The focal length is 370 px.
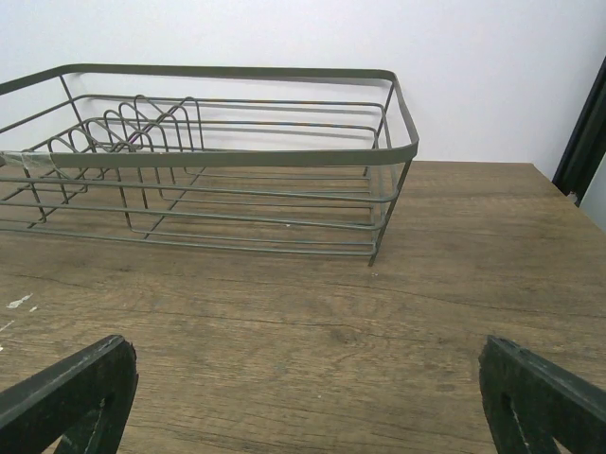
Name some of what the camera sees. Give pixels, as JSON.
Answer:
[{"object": "wire dish rack", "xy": [237, 157]}]

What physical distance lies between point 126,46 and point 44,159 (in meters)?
0.267

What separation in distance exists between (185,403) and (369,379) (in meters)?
0.109

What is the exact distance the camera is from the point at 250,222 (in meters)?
0.368

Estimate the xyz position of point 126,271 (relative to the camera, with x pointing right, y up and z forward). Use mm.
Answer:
(-146, -38, 307)

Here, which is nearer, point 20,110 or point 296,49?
point 296,49

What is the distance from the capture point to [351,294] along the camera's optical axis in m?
0.283

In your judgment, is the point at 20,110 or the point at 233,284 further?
the point at 20,110

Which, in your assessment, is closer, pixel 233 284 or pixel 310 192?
pixel 233 284

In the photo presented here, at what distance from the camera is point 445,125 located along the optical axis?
460mm

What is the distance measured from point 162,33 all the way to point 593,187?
1.812 ft

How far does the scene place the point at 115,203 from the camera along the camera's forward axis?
40.3 centimetres

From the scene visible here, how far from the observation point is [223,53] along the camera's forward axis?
434 millimetres

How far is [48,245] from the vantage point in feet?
1.109

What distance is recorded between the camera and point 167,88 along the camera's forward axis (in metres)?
0.463

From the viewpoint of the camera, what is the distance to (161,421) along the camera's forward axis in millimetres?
202

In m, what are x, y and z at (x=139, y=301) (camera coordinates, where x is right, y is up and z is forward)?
(-0.122, -0.056, 0.278)

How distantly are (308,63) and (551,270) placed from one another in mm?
329
